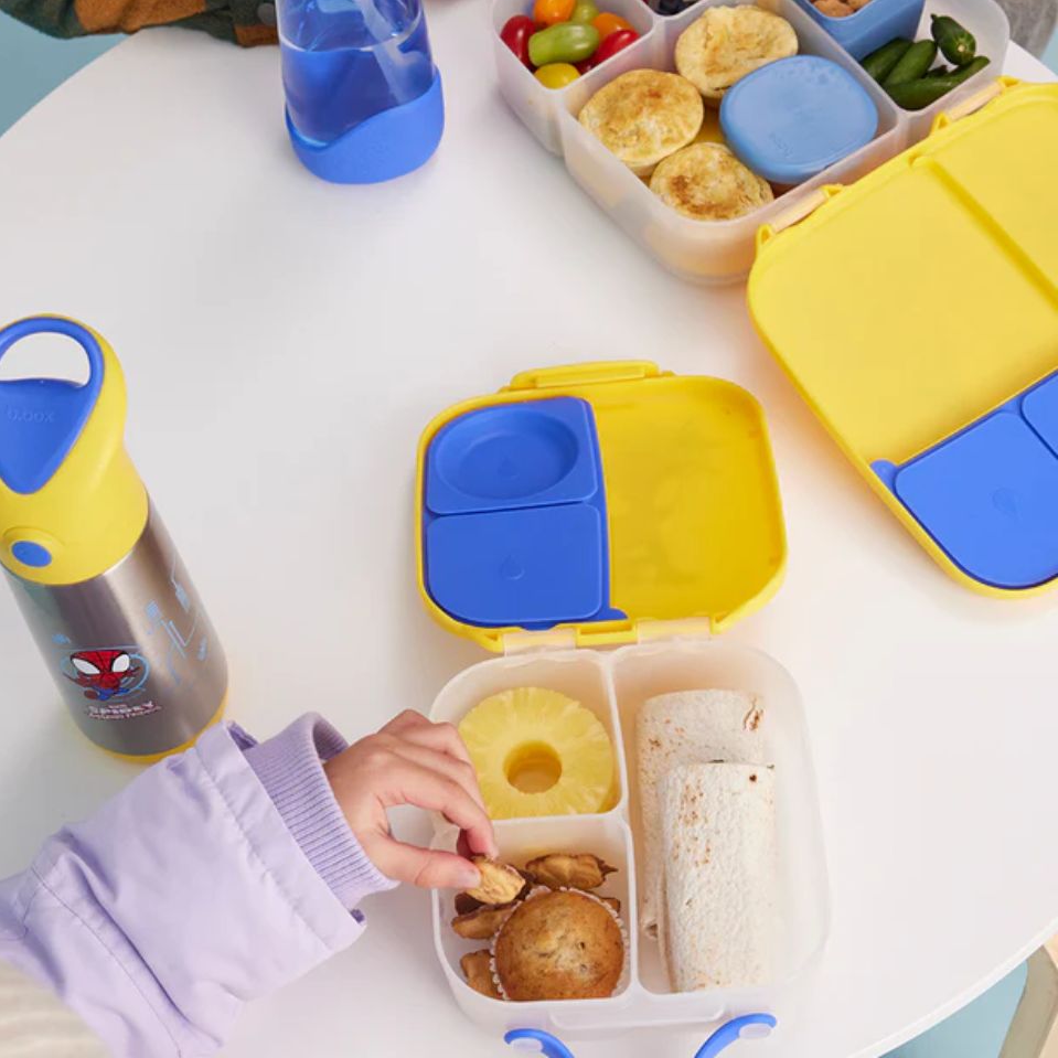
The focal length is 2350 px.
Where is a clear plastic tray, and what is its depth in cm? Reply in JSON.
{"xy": [662, 34], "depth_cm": 130.1}
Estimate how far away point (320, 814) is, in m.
1.030
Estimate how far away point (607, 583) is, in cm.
112.4
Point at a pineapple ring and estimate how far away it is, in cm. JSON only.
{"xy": [540, 754], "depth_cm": 109.1}
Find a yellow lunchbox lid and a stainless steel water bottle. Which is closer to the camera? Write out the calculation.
Yellow lunchbox lid: at (597, 508), depth ≈ 114.9 cm
Stainless steel water bottle: at (85, 546), depth ≈ 99.8 cm
Compare the depths: 99.8 < 114.9
Closer: stainless steel water bottle
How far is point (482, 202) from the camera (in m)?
1.308
